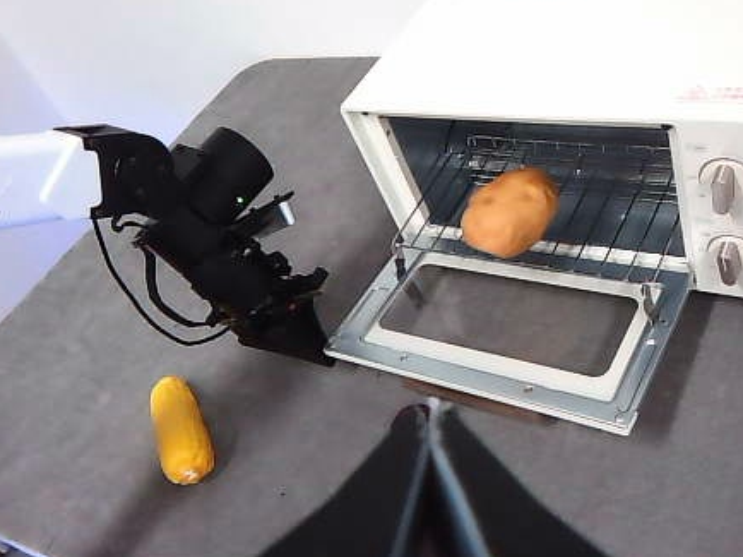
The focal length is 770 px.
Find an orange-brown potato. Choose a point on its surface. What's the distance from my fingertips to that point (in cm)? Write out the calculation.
Where the fingertips would meet: pixel (435, 426), depth ≈ 13.4 cm
Orange-brown potato: pixel (509, 215), depth ≈ 61.7 cm
Forward = object depth - fingertip depth = 61.7 - 13.4 = 48.3 cm
Right of the fingertips ≈ 5.8 cm
Down from the fingertips ≈ -7.5 cm
Distance = √(forward² + right² + down²) = √(48.3² + 5.8² + (-7.5)²) = 49.2 cm
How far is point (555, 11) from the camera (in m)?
0.675
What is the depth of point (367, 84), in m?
0.685
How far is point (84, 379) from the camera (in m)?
0.835
